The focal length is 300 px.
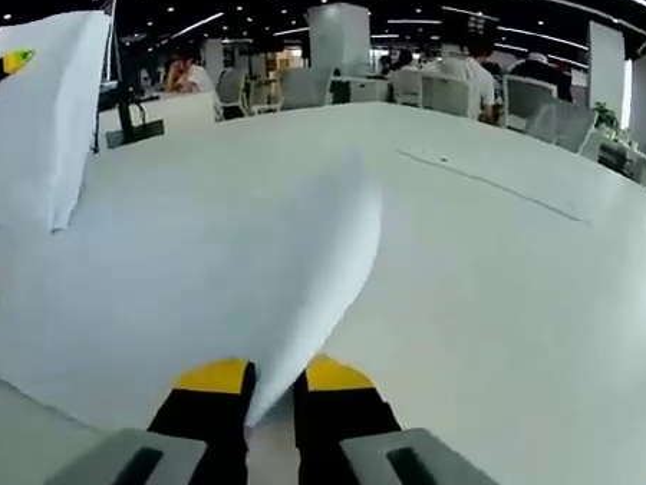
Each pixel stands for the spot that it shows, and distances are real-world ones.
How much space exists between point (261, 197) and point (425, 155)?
267 mm

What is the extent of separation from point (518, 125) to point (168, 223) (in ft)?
7.883

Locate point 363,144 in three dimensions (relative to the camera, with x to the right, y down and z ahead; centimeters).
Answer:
(6.9, -15.5, 46.3)

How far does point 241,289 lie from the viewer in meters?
0.166

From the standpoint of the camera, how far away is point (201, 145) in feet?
1.530

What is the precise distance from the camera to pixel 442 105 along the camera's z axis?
6.400 feet

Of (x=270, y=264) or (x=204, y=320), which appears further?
(x=270, y=264)

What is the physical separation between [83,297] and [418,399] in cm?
19.4

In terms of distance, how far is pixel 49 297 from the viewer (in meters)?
0.137

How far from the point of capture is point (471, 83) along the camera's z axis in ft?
5.603

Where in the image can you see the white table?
(531, 279)

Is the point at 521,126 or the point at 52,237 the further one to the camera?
the point at 521,126

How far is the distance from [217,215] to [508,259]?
236mm

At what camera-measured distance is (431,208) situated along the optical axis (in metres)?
0.263

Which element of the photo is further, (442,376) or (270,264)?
(270,264)

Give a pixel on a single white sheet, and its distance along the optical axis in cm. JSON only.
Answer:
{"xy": [172, 279], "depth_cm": 16.9}

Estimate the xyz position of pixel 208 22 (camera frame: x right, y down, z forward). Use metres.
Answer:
(-2.054, -4.321, 4.429)

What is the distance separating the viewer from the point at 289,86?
243.2cm

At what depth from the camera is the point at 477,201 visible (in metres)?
0.282
